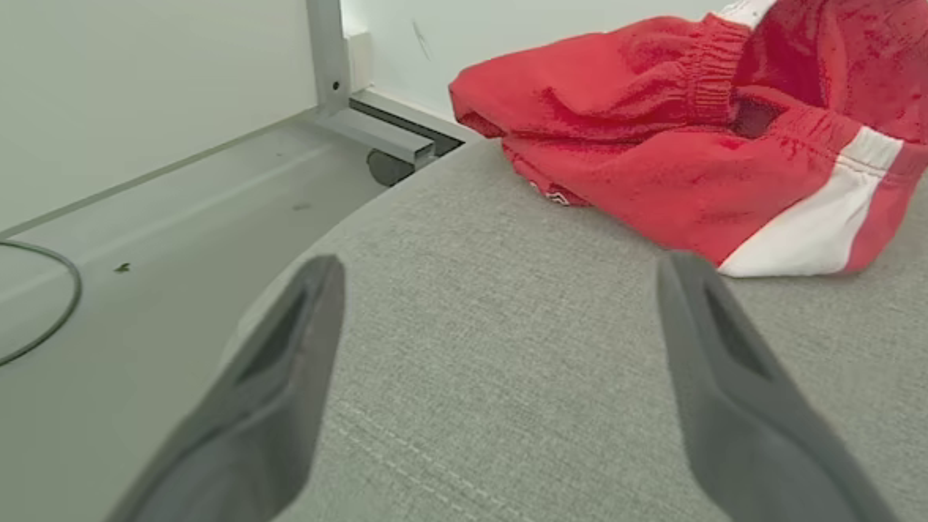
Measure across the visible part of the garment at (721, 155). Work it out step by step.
True size ~ 11.2 cm
Endpoints: (681, 20), (758, 275)
Apparent size = sqrt((758 - 681)**2 + (275 - 20)**2) = 266 px
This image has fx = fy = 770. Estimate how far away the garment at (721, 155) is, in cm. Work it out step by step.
Depth = focal length * true size / apparent size = 770 * 11.2 / 266 = 32.4 cm
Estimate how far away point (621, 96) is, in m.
0.340
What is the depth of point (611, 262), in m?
0.333
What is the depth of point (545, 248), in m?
0.345
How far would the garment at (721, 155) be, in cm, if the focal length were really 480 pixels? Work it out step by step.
Depth = focal length * true size / apparent size = 480 * 11.2 / 266 = 20.2 cm
